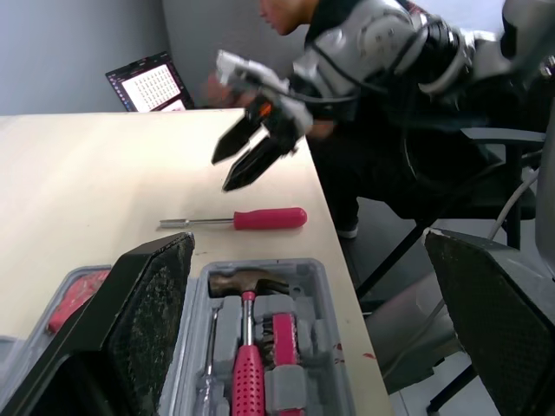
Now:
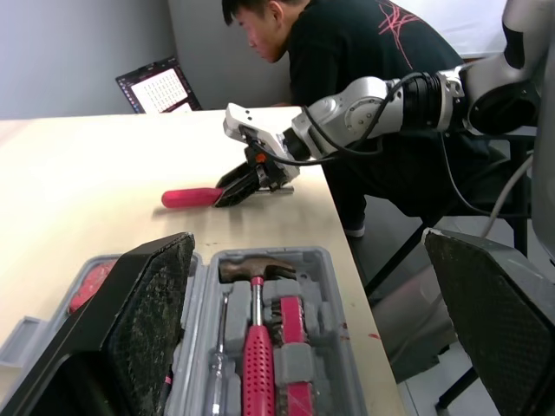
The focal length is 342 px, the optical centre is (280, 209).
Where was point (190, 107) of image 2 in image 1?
[183, 104]
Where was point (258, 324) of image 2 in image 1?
[249, 343]
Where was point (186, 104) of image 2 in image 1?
[179, 101]
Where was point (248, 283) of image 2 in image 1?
[239, 298]
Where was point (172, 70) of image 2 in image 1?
[164, 66]
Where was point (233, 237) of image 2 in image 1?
[224, 247]
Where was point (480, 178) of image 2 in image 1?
[475, 182]
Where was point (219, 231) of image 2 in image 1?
[210, 241]
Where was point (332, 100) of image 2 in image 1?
moved
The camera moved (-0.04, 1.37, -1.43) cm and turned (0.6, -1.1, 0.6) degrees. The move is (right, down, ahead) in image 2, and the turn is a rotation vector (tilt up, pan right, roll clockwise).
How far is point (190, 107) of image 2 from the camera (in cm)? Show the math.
Same point in image 1: (183, 104)
Lens distortion: small
Without the rotation = (183, 104) rotated by (-0.6, 1.1, -0.6) degrees = (189, 109)
Shift in y = 109 - 107 = 2 px, too small to triangulate
Estimated depth ≈ 116.0 cm
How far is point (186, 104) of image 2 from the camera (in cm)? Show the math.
Same point in image 1: (179, 101)
Lens distortion: small
Without the rotation = (179, 101) rotated by (-0.6, 1.1, -0.6) degrees = (185, 107)
Shift in y = 107 - 104 = 3 px, too small to triangulate
Estimated depth ≈ 114.2 cm
